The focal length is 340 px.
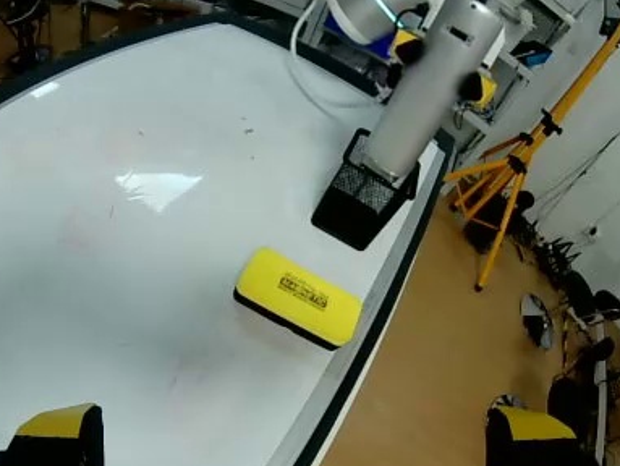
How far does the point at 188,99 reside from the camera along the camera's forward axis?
0.451 metres

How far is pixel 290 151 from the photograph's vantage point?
1.482ft

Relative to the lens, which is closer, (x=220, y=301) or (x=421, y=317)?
(x=220, y=301)

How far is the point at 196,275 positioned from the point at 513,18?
185.1 centimetres

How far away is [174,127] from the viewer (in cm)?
40.5

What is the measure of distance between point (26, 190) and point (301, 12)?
6.430 feet

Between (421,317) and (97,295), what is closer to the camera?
(97,295)

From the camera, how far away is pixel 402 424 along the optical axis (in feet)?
3.495

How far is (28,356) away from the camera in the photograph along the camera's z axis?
0.191 m

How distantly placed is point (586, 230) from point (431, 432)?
2.144 metres

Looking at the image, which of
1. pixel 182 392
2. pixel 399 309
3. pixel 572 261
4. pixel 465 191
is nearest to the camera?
pixel 182 392

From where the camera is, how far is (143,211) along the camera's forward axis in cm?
31.5

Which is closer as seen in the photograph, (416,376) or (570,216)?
(416,376)

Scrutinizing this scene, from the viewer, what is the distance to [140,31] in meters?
0.553

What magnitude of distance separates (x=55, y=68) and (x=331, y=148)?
48.6 cm

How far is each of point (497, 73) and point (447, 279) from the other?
140.4 centimetres

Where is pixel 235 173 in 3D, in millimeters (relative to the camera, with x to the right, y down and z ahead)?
(-87, -70, 390)

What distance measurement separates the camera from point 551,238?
7.400 feet

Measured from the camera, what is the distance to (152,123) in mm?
396

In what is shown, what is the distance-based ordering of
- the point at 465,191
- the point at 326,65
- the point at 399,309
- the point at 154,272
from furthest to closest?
1. the point at 465,191
2. the point at 399,309
3. the point at 326,65
4. the point at 154,272

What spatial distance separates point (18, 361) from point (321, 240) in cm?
32.4

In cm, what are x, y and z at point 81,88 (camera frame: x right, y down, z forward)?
(-33.6, -22.8, 39.5)

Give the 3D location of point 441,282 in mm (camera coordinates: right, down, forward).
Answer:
(643, 231, 1573)
